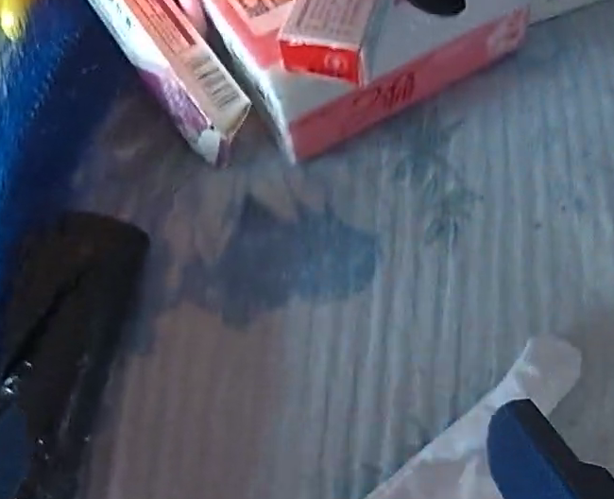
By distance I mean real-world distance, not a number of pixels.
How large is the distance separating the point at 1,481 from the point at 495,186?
18.5 centimetres

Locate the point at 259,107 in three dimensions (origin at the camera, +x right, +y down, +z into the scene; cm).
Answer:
(-1.7, -5.3, 21.1)

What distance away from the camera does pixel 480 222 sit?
205mm

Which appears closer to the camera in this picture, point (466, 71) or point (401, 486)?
point (401, 486)

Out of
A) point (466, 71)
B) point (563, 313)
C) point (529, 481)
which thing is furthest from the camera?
point (466, 71)

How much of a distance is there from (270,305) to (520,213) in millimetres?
97

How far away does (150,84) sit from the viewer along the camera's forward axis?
0.735 feet

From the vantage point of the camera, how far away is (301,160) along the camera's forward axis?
0.218m

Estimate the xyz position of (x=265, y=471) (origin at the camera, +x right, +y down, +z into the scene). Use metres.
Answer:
(-0.013, 0.072, 0.181)

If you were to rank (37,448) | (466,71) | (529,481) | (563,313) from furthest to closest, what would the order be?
(466,71)
(563,313)
(37,448)
(529,481)

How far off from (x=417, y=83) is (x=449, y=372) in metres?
0.107

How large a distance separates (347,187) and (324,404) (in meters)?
0.079

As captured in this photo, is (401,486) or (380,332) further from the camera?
(380,332)

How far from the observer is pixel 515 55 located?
0.756 feet

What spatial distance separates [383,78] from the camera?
0.201 meters

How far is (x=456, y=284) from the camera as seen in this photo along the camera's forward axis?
7.77 inches

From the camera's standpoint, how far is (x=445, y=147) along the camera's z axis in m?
0.218

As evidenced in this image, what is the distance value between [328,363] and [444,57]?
12.0cm

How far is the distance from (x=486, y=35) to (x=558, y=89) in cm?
4.1

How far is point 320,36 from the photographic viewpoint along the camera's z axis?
0.521 ft

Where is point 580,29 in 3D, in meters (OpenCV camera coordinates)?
(0.127, -0.098, 0.233)

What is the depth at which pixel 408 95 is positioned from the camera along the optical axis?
0.218 metres

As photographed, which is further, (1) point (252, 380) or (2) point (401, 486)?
(1) point (252, 380)
